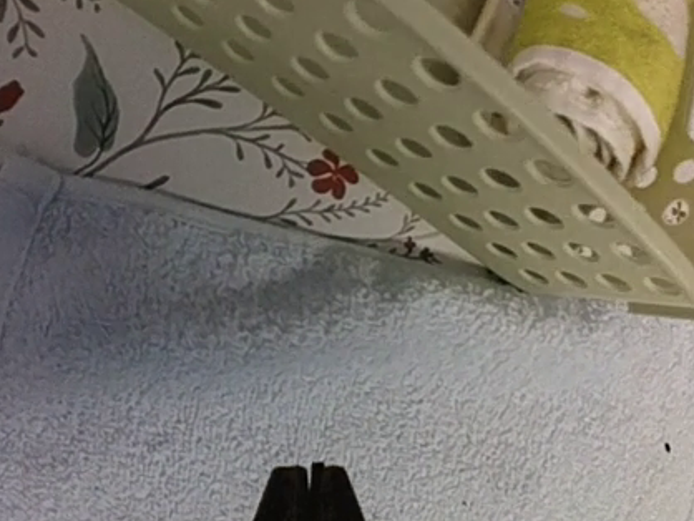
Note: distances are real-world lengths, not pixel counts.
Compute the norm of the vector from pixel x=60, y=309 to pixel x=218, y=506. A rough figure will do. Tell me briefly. approx 3 inches
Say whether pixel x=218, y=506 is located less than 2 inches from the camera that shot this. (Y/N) N
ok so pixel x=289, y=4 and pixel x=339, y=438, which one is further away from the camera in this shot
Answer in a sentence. I think pixel x=339, y=438.
